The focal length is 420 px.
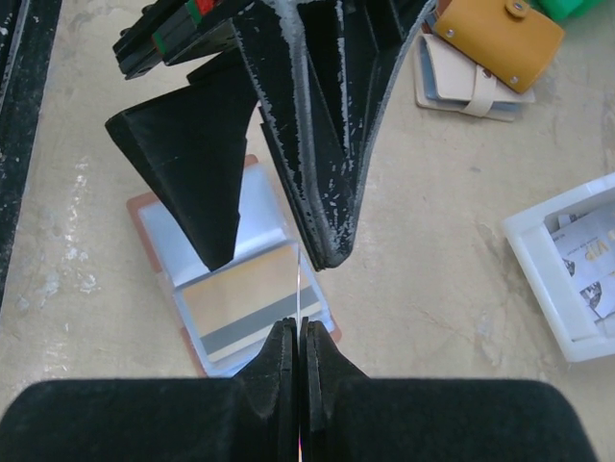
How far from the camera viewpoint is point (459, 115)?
1.315 feet

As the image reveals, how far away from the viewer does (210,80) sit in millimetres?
196

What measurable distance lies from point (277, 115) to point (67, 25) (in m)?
0.331

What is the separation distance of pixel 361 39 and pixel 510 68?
0.985ft

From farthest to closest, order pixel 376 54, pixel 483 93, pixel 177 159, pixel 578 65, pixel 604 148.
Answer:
pixel 578 65
pixel 604 148
pixel 483 93
pixel 177 159
pixel 376 54

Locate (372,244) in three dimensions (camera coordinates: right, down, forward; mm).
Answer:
(53, 11, 341)

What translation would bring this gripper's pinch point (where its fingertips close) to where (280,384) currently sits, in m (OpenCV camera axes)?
(-0.003, -0.008, -0.065)

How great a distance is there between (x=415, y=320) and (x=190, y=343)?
0.563ft

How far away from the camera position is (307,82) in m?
0.113

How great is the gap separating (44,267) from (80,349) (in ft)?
0.209

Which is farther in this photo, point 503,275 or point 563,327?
point 503,275

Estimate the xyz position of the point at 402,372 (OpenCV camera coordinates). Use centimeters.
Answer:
(7.1, 10.7, 31.4)

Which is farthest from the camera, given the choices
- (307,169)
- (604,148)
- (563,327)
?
(604,148)

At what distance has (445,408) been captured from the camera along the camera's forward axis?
0.032 metres

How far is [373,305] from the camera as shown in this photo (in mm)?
326

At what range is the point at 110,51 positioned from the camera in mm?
348

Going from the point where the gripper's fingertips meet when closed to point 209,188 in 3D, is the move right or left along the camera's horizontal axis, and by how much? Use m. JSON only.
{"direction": "left", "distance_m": 0.042}

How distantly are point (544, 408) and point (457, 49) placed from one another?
1.380 ft

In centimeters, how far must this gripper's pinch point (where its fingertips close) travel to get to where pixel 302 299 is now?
15.4

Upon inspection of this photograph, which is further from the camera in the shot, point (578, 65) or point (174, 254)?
point (578, 65)

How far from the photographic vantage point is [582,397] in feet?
1.108

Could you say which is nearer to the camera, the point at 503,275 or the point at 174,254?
the point at 174,254

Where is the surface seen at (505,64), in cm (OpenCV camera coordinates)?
(18.0, -15.0, 37.7)

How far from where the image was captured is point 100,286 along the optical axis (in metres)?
0.291

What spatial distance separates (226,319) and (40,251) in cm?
14.0

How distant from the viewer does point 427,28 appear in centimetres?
42.0

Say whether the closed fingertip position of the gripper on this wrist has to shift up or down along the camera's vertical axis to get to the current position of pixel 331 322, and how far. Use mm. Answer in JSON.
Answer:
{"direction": "down", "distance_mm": 30}
